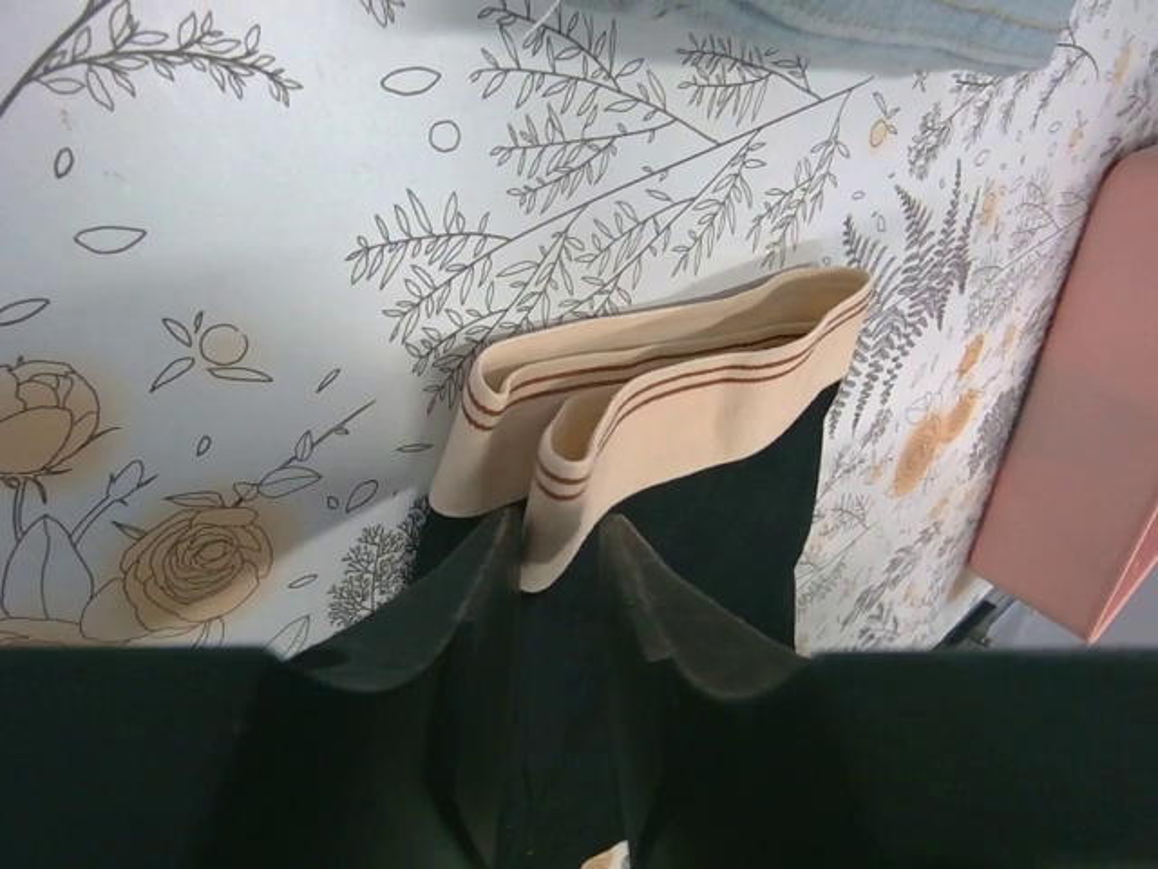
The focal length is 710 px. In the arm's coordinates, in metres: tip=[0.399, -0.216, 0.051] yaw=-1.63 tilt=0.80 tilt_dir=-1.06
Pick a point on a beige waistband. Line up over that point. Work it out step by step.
Beige waistband: pixel (585, 415)
Spot straight below the gripper: (549, 521)
Offset right in the image ≈ 0.017 m
Offset up in the image ≈ 0.017 m
Image right, in the arm's axes = (cos(yaw), sin(yaw)) = (cos(-1.63), sin(-1.63)) = (-0.059, -0.998)
Image up, in the arm's axes = (-sin(yaw), cos(yaw)) = (0.998, -0.059)
Move = offset right × image right + offset up × image up = 0.017 × (-0.059, -0.998) + 0.017 × (0.998, -0.059) = (0.016, -0.018) m
Goal = tip + move = (0.399, -0.216) + (0.016, -0.018) = (0.415, -0.234) m
Distance to move = √(0.016² + (-0.018)²) = 0.024 m
Lined up already (within 0.02 m)? 0.024 ≥ 0.02, so no
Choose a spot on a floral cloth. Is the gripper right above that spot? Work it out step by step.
Floral cloth: pixel (275, 216)
Spot straight below the gripper: (549, 521)
Offset right in the image ≈ -0.036 m
Offset up in the image ≈ 0.064 m
Image right, in the arm's axes = (cos(yaw), sin(yaw)) = (cos(-1.63), sin(-1.63)) = (-0.059, -0.998)
Image up, in the arm's axes = (-sin(yaw), cos(yaw)) = (0.998, -0.059)
Move = offset right × image right + offset up × image up = -0.036 × (-0.059, -0.998) + 0.064 × (0.998, -0.059) = (0.066, 0.032) m
Goal = tip + move = (0.399, -0.216) + (0.066, 0.032) = (0.465, -0.184) m
Distance to move = √(0.066² + 0.032²) = 0.073 m
Lined up (within 0.02 m)? 0.073 ≥ 0.02, so no
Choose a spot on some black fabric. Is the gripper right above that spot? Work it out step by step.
Black fabric: pixel (730, 524)
Spot straight below the gripper: (549, 521)
Offset right in the image ≈ 0.093 m
Offset up in the image ≈ -0.051 m
Image right, in the arm's axes = (cos(yaw), sin(yaw)) = (cos(-1.63), sin(-1.63)) = (-0.059, -0.998)
Image up, in the arm's axes = (-sin(yaw), cos(yaw)) = (0.998, -0.059)
Move = offset right × image right + offset up × image up = 0.093 × (-0.059, -0.998) + (-0.051) × (0.998, -0.059) = (-0.056, -0.090) m
Goal = tip + move = (0.399, -0.216) + (-0.056, -0.090) = (0.343, -0.306) m
Distance to move = √((-0.056)² + (-0.090)²) = 0.106 m
Lined up (within 0.02 m)? 0.106 ≥ 0.02, so no
